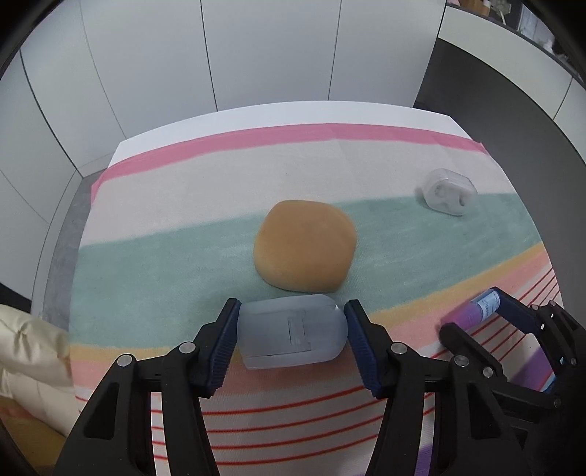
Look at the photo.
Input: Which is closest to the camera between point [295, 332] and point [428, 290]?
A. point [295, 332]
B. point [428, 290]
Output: A. point [295, 332]
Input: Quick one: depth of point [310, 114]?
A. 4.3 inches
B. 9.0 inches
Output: B. 9.0 inches
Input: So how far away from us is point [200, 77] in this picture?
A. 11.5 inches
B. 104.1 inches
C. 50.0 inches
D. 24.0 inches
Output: D. 24.0 inches
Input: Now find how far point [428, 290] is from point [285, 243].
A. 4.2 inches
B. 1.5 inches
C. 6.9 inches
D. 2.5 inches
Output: A. 4.2 inches
